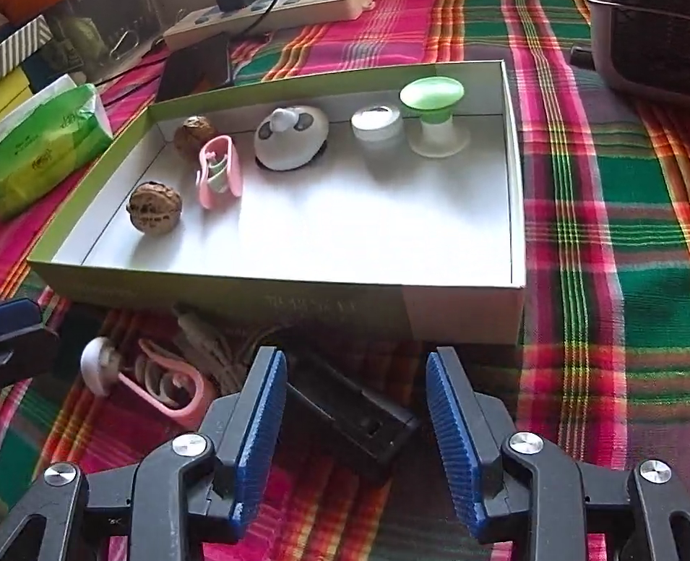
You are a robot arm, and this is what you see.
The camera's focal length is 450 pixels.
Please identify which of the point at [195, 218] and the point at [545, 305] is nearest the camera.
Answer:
the point at [545, 305]
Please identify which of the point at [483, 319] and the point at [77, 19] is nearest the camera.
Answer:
the point at [483, 319]
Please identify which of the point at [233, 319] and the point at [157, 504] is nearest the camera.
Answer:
the point at [157, 504]
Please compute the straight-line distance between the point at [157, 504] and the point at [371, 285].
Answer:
9.0 centimetres
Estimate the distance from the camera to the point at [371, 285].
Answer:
13.6 centimetres
